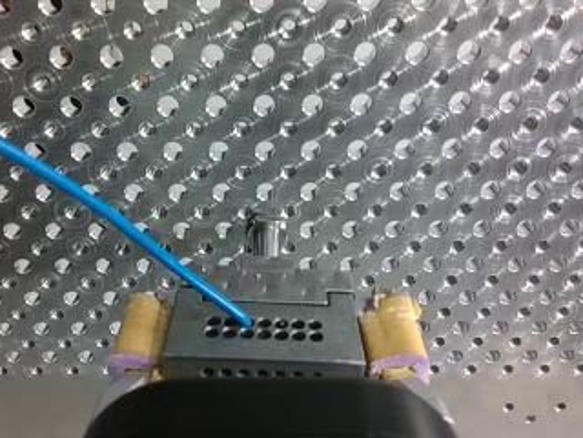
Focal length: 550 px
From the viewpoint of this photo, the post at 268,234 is 25.2 centimeters away.
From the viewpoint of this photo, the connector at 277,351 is 13.0 centimeters away.
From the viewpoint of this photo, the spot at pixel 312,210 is 25.7 centimeters away.
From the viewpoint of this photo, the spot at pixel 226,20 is 21.5 centimeters away.
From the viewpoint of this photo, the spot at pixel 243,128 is 23.7 centimeters away.
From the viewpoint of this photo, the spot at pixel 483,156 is 24.7 centimeters away.
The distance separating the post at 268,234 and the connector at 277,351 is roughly 12.4 centimeters.
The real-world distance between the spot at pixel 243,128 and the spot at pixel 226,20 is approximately 4.4 centimeters.
